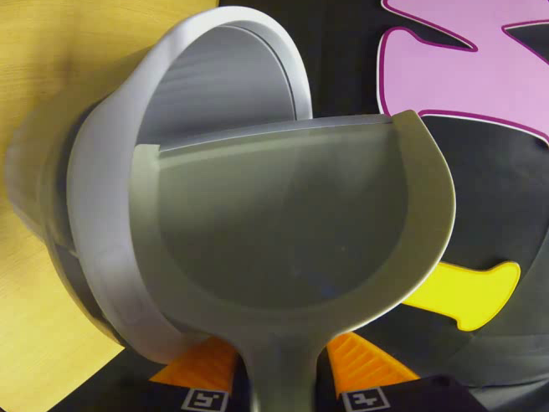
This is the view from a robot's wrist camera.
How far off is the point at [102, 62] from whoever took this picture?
7.9 inches
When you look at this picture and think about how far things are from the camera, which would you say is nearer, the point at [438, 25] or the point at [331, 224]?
The point at [331, 224]
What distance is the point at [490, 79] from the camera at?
8.1 inches
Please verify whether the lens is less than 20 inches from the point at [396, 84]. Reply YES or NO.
YES
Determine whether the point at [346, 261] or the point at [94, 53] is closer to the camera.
The point at [346, 261]
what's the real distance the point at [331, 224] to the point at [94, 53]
11.6 inches
